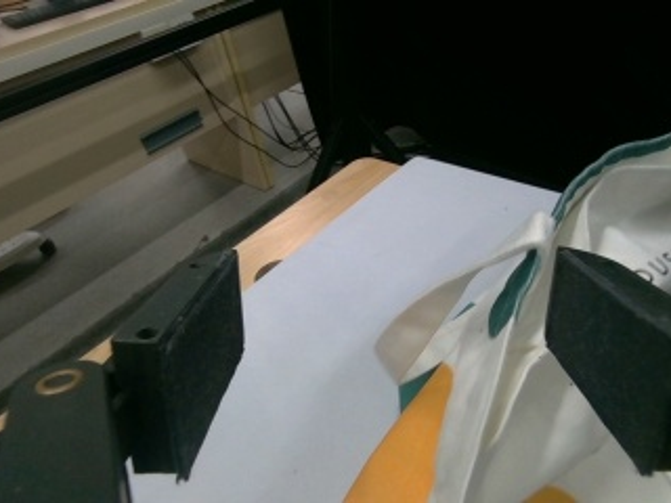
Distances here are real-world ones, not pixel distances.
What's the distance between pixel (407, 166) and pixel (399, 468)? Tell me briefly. Straight-line distance, pixel (407, 166) to pixel (399, 468): 0.43 meters.
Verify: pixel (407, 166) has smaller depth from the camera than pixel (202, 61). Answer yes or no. Yes.
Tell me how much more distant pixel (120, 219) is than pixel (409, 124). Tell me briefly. The range offset of pixel (120, 219) beyond pixel (409, 124) is 0.41 meters.
